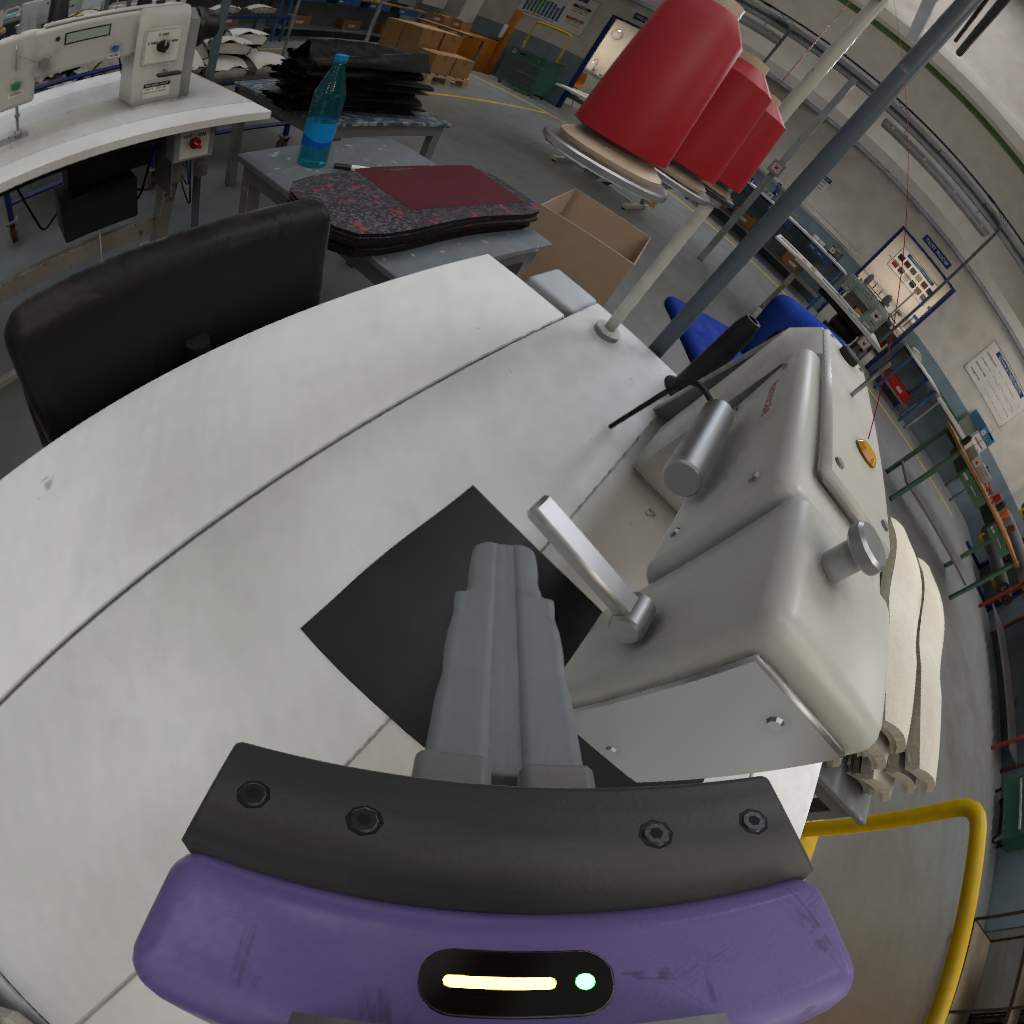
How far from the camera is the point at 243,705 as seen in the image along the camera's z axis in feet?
0.851

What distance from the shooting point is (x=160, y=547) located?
278 millimetres

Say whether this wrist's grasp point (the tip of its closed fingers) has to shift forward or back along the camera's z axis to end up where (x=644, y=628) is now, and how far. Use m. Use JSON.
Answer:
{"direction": "forward", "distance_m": 0.039}

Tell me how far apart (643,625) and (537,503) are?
74 millimetres

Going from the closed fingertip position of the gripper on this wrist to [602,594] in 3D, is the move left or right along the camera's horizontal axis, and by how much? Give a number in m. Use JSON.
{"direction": "right", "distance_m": 0.044}

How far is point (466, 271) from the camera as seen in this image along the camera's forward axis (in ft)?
1.980

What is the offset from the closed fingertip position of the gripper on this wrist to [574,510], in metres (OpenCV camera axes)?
(0.066, -0.021, 0.301)

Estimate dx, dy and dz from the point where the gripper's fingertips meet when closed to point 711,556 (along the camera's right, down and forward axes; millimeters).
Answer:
(102, 3, 51)

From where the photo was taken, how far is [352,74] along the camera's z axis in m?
1.062

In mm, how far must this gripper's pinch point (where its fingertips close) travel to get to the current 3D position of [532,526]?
269

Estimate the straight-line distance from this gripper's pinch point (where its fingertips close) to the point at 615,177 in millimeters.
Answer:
201

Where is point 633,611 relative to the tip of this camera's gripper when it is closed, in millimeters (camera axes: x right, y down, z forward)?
(59, 26, 40)

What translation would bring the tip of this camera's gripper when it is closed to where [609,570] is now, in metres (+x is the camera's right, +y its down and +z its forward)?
(0.048, 0.008, 0.043)

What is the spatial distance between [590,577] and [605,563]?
0.035ft

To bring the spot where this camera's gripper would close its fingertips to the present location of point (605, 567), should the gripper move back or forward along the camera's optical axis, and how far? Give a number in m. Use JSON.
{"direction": "forward", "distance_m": 0.043}

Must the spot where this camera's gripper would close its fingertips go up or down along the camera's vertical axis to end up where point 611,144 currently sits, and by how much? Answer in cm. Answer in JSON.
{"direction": "up", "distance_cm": 21.4}

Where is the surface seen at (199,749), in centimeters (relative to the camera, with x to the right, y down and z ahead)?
(-20.3, 15.4, 23.1)

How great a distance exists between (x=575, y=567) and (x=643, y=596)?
37mm

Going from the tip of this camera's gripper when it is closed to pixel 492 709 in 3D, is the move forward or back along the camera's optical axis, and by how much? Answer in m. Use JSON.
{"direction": "back", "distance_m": 0.082}

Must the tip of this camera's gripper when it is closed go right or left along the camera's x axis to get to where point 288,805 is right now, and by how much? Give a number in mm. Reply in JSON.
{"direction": "left", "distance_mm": 25}
